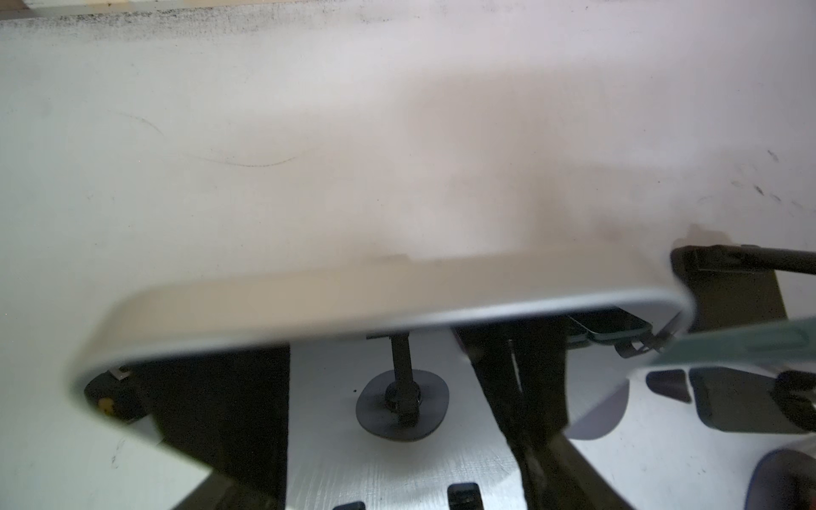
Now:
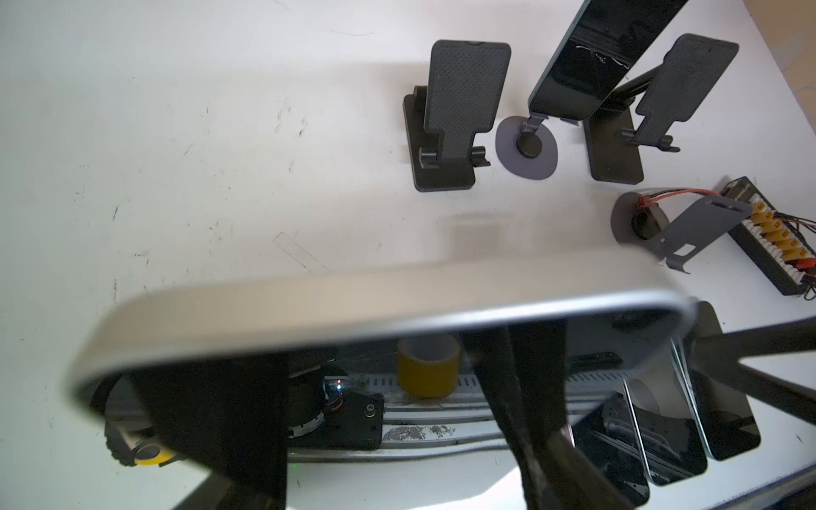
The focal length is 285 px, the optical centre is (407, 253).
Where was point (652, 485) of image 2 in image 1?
out of view
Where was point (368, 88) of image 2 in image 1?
[277, 267]
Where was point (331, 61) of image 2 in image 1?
[218, 220]
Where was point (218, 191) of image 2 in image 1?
out of view
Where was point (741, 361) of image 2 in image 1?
moved
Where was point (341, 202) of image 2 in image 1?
out of view
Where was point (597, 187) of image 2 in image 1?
[710, 441]
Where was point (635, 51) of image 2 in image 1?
out of view
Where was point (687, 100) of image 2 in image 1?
out of view
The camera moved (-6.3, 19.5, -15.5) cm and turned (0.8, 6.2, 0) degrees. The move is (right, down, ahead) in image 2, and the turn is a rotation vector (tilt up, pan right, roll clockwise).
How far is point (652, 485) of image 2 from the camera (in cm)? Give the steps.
Match in image 1: out of view, so can't triangulate
Depth ≈ 27.9 cm
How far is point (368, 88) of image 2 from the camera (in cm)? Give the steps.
Match in image 1: (277, 267)
Lens distortion: small, but non-square pixels can throw off triangulation
Depth ≈ 33.8 cm
